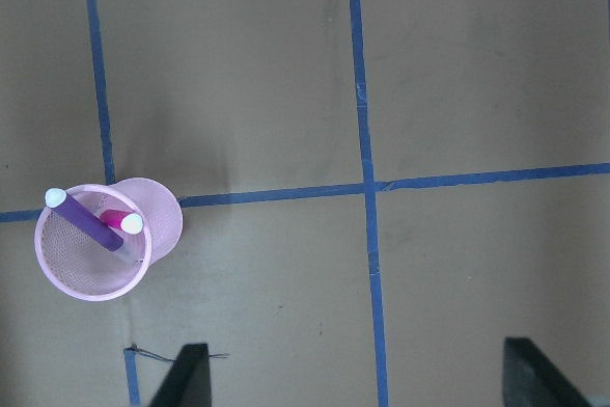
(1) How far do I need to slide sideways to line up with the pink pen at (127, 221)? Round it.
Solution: left: 15cm
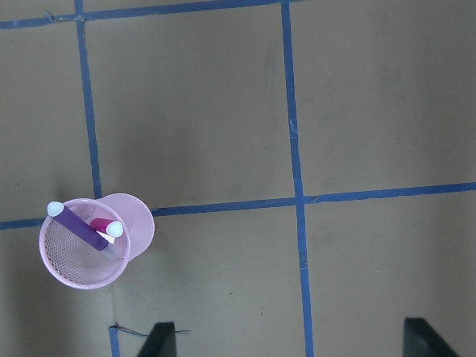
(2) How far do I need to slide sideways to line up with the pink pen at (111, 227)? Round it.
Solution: left: 15cm
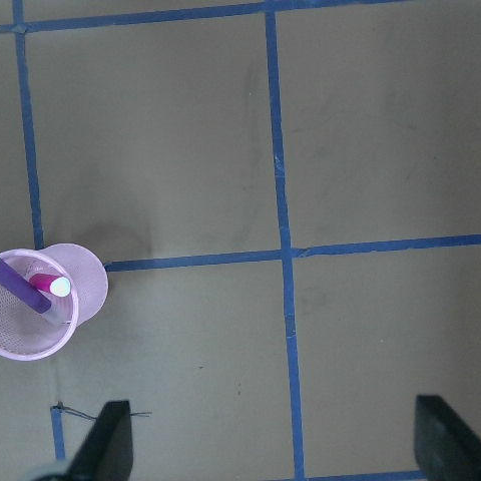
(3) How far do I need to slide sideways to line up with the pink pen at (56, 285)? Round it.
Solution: left: 15cm
